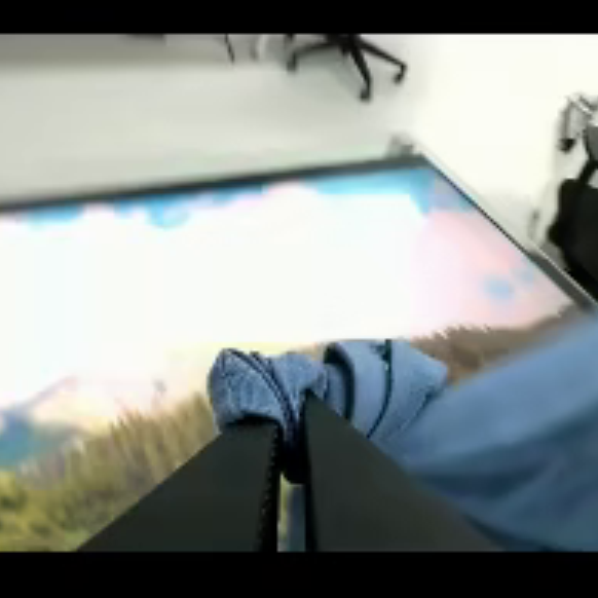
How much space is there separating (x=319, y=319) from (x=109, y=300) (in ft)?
0.970

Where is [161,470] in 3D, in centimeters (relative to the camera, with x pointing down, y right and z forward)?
(18.8, -15.0, 80.7)

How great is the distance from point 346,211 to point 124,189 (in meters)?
0.383

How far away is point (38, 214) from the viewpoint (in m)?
1.048

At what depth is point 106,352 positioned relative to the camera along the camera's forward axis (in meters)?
0.898

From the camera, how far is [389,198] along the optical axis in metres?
1.369

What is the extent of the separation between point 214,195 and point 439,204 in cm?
45.2

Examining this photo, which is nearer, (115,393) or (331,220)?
(115,393)

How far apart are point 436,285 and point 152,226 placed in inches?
18.35

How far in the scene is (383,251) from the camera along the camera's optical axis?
4.075 feet

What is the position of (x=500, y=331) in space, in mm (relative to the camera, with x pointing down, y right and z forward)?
(51, 320, 1179)

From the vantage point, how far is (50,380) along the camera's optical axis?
2.778ft

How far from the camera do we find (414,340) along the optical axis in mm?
1096

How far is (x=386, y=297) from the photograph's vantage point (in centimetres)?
115.1

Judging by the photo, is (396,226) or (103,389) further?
(396,226)

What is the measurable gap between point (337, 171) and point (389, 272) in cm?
27.6

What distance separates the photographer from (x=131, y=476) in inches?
30.89

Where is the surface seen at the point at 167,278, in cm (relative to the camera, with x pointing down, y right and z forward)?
(-2.8, -18.2, 102.8)

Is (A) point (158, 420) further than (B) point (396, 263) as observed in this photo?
No

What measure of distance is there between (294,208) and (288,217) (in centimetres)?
3.1

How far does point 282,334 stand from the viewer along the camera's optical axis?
1.017m
